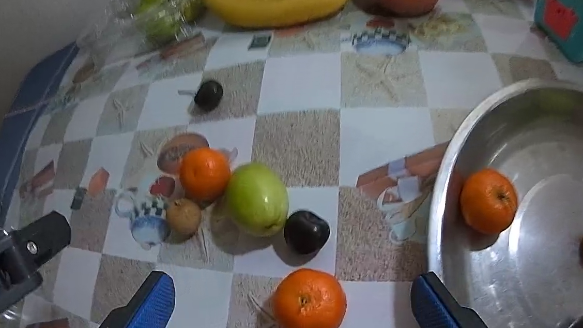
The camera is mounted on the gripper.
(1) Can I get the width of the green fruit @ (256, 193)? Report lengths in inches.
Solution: 1.5 inches
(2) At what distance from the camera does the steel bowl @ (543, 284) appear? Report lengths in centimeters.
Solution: 14.0 centimeters
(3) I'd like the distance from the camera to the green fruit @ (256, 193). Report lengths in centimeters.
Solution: 17.9 centimeters
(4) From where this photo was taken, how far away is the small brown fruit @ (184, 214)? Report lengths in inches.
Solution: 8.0 inches
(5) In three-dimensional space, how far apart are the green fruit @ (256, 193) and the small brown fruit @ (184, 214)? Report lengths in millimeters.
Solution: 58 millimeters
